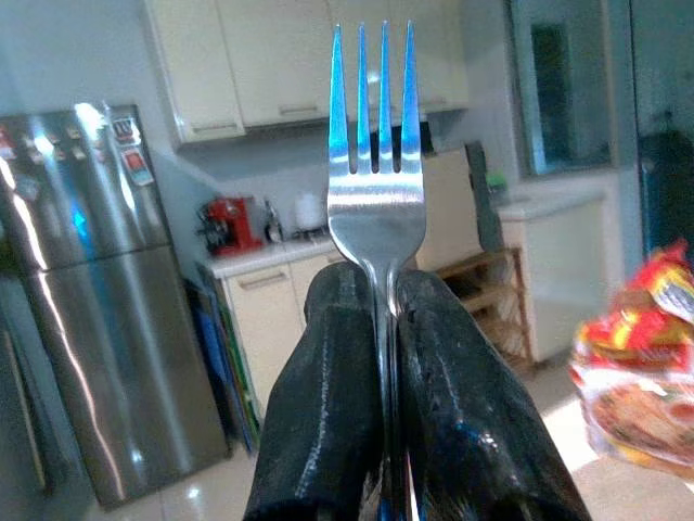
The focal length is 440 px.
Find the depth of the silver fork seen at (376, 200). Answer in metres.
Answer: 0.112 m
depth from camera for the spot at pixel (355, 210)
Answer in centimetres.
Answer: 11.2 cm
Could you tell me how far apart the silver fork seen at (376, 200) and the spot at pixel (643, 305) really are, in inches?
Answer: 12.0 in
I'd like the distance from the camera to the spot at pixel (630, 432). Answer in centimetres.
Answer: 32.6 cm
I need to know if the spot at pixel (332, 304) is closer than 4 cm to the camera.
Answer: No
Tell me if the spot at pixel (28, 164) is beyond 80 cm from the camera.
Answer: Yes
